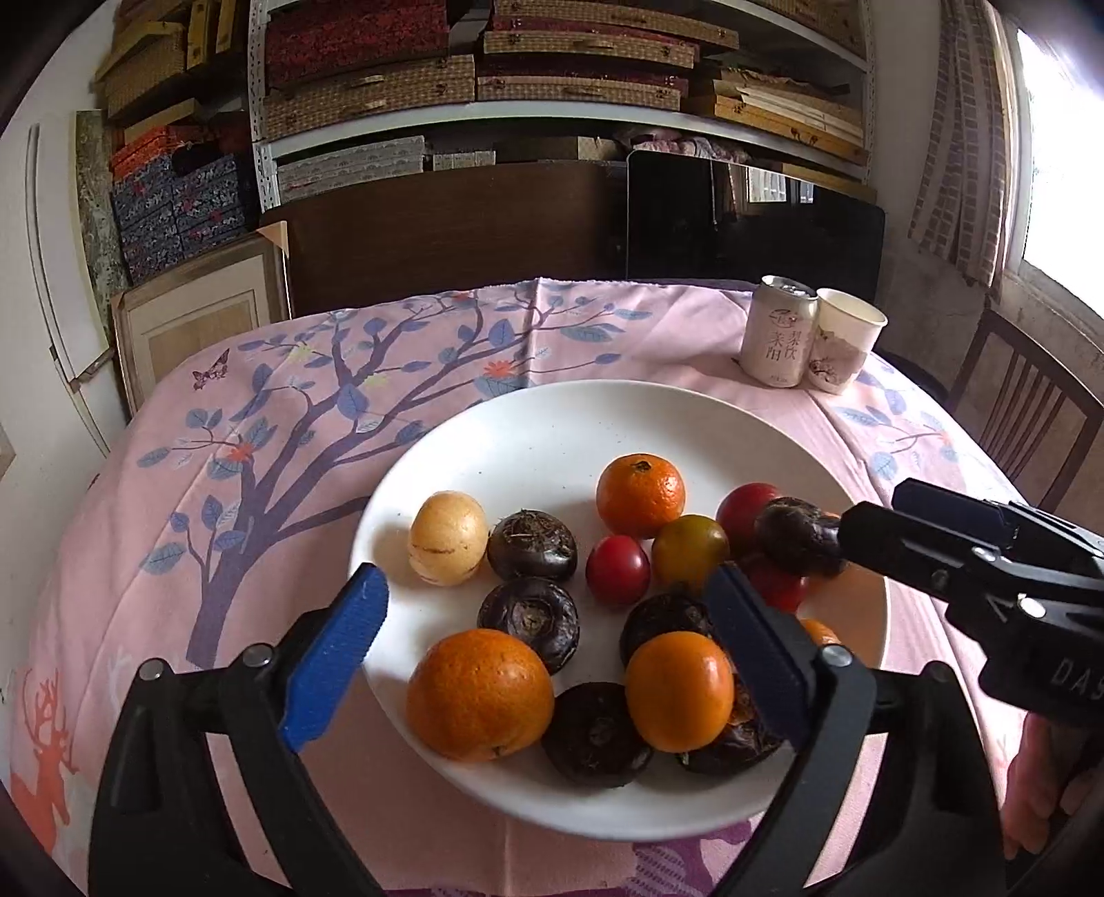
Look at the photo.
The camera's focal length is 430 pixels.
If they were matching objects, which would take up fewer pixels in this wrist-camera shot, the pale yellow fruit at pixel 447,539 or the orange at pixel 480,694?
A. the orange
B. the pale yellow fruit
B. the pale yellow fruit
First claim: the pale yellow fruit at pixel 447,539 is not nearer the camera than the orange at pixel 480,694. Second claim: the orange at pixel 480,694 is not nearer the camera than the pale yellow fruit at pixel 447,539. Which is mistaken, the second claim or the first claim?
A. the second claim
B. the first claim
A. the second claim
